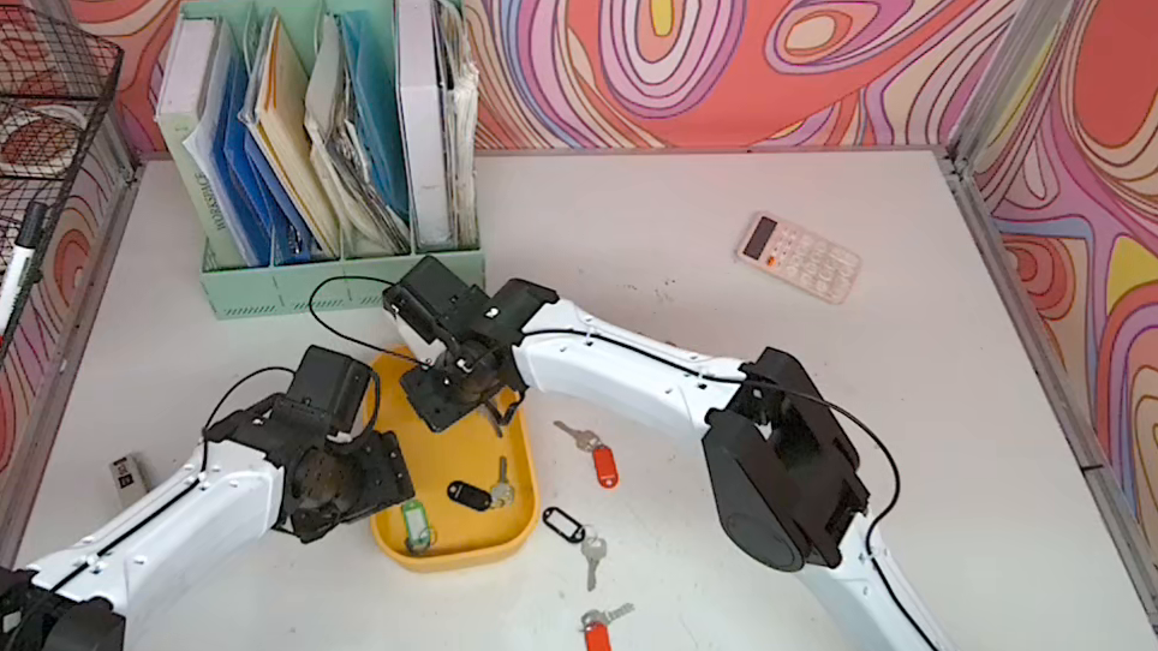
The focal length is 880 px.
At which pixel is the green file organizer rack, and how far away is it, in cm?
(322, 145), 93.7 cm
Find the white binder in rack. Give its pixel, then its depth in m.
(422, 118), 0.954 m
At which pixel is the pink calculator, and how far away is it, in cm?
(800, 258), 109.8 cm
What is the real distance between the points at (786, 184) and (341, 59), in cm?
64.0
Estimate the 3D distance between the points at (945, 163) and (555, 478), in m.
0.746
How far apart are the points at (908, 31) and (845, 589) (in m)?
0.786
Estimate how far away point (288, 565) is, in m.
0.873
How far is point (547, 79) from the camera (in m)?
1.178
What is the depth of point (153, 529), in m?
0.517
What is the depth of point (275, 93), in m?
0.933
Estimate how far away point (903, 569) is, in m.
0.630
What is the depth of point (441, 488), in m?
0.917
